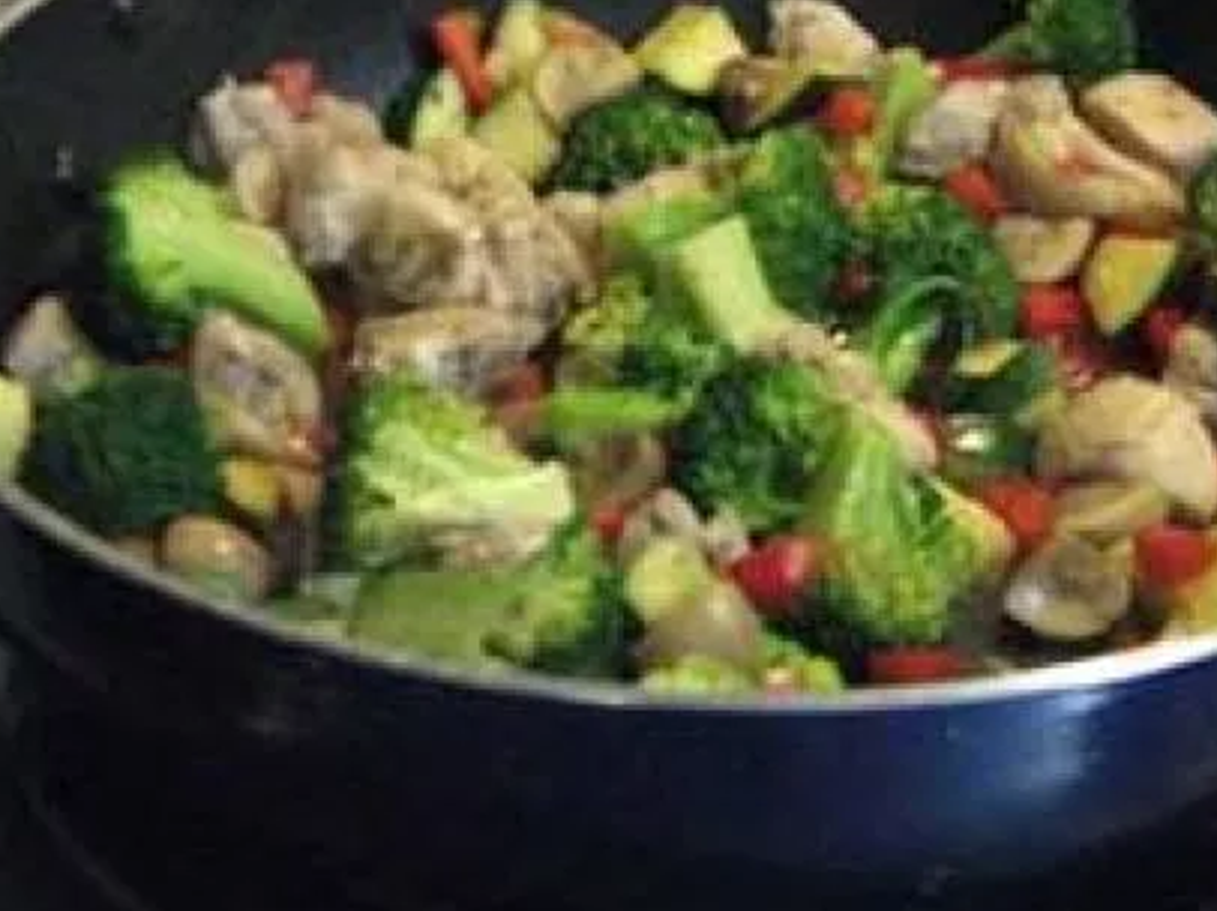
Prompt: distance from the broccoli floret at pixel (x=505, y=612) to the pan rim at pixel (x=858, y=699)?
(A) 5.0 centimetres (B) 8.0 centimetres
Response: (B) 8.0 centimetres

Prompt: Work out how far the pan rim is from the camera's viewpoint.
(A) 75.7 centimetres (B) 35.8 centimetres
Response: (A) 75.7 centimetres

